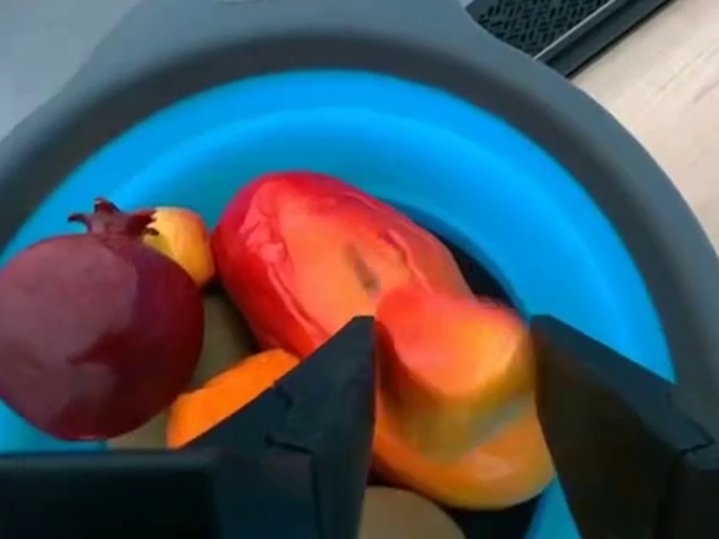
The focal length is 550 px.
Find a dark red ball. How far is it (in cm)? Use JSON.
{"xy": [89, 335], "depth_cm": 11.4}
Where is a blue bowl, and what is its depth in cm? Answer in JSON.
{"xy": [599, 182], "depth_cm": 12.4}
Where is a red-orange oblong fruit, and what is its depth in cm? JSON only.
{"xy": [361, 293], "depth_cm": 13.5}
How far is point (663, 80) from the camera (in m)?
0.361
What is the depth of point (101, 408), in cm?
11.7
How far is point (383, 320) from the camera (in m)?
0.112
